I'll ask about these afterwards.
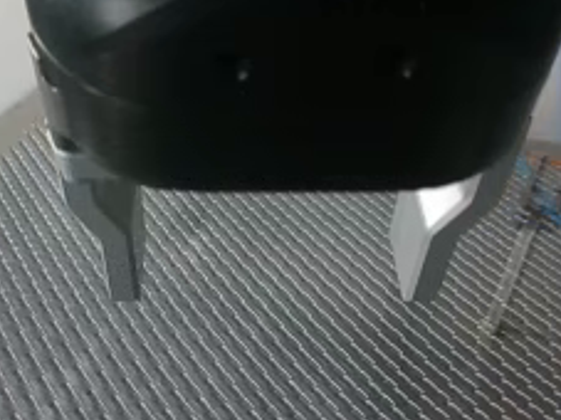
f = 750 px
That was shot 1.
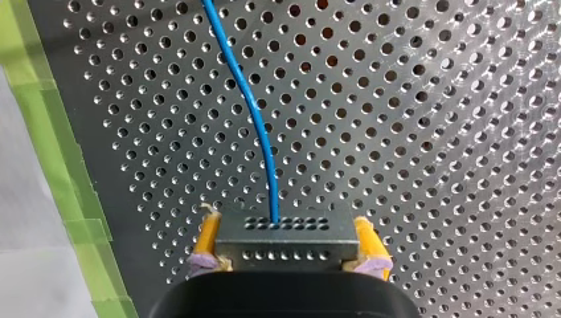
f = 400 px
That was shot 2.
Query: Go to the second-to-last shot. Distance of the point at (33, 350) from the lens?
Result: ~57.3 centimeters
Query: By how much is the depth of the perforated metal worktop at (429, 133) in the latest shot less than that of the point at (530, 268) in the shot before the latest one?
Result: 43.4 centimeters
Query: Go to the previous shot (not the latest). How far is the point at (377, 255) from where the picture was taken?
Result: ~73.5 centimeters
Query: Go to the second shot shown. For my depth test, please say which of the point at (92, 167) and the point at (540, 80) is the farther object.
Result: the point at (92, 167)
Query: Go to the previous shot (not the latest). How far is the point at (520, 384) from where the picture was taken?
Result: ~60.5 centimeters
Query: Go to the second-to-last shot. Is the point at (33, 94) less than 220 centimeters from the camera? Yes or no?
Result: yes
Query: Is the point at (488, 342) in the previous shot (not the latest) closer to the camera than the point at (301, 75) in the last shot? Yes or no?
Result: no
